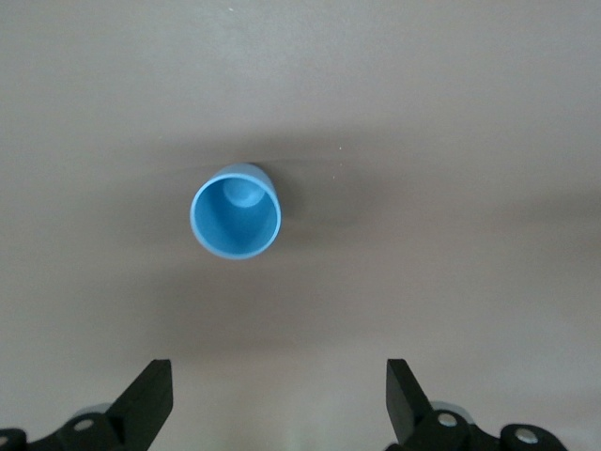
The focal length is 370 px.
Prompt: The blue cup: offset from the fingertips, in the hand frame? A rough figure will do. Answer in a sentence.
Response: Travel 3 inches to the left, 2 inches up and 10 inches forward.

